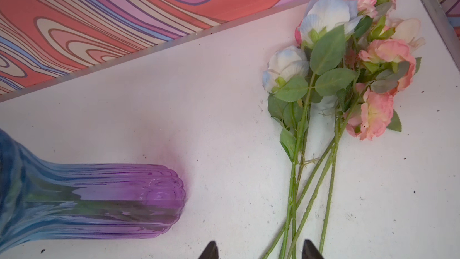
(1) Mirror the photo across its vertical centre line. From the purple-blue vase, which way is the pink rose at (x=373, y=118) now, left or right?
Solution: left
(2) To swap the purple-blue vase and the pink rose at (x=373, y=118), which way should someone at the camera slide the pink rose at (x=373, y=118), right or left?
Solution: left
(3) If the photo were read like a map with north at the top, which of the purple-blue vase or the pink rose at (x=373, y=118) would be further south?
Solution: the purple-blue vase
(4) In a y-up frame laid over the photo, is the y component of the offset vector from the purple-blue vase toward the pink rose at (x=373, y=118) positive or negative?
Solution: positive
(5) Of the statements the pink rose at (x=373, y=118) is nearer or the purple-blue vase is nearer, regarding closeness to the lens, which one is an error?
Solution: the pink rose is nearer
